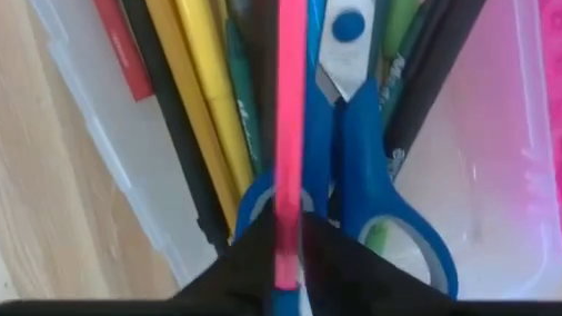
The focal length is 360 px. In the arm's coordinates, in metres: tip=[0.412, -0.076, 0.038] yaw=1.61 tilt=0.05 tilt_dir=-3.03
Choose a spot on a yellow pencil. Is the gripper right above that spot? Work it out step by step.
Yellow pencil: pixel (200, 72)
Spot straight below the gripper: (279, 175)
Gap right in the picture ~ -0.029 m
Gap up in the picture ~ 0.042 m
Picture right, in the arm's axes = (cos(yaw), sin(yaw)) = (cos(1.61), sin(1.61)) = (-0.039, 0.999)
Picture up, in the arm's axes = (-sin(yaw), cos(yaw)) = (-0.999, -0.039)
Move = gap right * picture right + gap up * picture up = -0.029 * (-0.039, 0.999) + 0.042 * (-0.999, -0.039) = (-0.041, -0.031) m
Goal = tip + move = (0.412, -0.076) + (-0.041, -0.031) = (0.371, -0.107) m
Distance to move = sqrt((-0.041)**2 + (-0.031)**2) = 0.051 m
Lined up (within 0.02 m)? 0.051 >= 0.02, so no
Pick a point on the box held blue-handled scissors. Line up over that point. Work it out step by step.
Box held blue-handled scissors: pixel (364, 173)
Spot straight below the gripper: (279, 175)
Gap right in the picture ~ 0.025 m
Gap up in the picture ~ 0.012 m
Picture right, in the arm's axes = (cos(yaw), sin(yaw)) = (cos(1.61), sin(1.61)) = (-0.039, 0.999)
Picture up, in the arm's axes = (-sin(yaw), cos(yaw)) = (-0.999, -0.039)
Move = gap right * picture right + gap up * picture up = 0.025 * (-0.039, 0.999) + 0.012 * (-0.999, -0.039) = (-0.013, 0.025) m
Goal = tip + move = (0.412, -0.076) + (-0.013, 0.025) = (0.399, -0.051) m
Distance to move = sqrt((-0.013)**2 + 0.025**2) = 0.028 m
Lined up before moving (within 0.02 m)? 0.028 >= 0.02, so no
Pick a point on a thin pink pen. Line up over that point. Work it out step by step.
Thin pink pen: pixel (289, 106)
Spot straight below the gripper: (279, 175)
Gap right in the picture ~ -0.001 m
Gap up in the picture ~ 0.036 m
Picture right, in the arm's axes = (cos(yaw), sin(yaw)) = (cos(1.61), sin(1.61)) = (-0.039, 0.999)
Picture up, in the arm's axes = (-sin(yaw), cos(yaw)) = (-0.999, -0.039)
Move = gap right * picture right + gap up * picture up = -0.001 * (-0.039, 0.999) + 0.036 * (-0.999, -0.039) = (-0.036, -0.002) m
Goal = tip + move = (0.412, -0.076) + (-0.036, -0.002) = (0.376, -0.078) m
Distance to move = sqrt((-0.036)**2 + (-0.002)**2) = 0.036 m
Lined up before moving (within 0.02 m)? 0.036 >= 0.02, so no
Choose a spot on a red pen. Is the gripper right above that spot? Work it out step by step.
Red pen: pixel (116, 28)
Spot straight below the gripper: (279, 175)
Gap right in the picture ~ -0.060 m
Gap up in the picture ~ 0.057 m
Picture right, in the arm's axes = (cos(yaw), sin(yaw)) = (cos(1.61), sin(1.61)) = (-0.039, 0.999)
Picture up, in the arm's axes = (-sin(yaw), cos(yaw)) = (-0.999, -0.039)
Move = gap right * picture right + gap up * picture up = -0.060 * (-0.039, 0.999) + 0.057 * (-0.999, -0.039) = (-0.055, -0.062) m
Goal = tip + move = (0.412, -0.076) + (-0.055, -0.062) = (0.357, -0.138) m
Distance to move = sqrt((-0.055)**2 + (-0.062)**2) = 0.083 m
Lined up (within 0.02 m)? 0.083 >= 0.02, so no
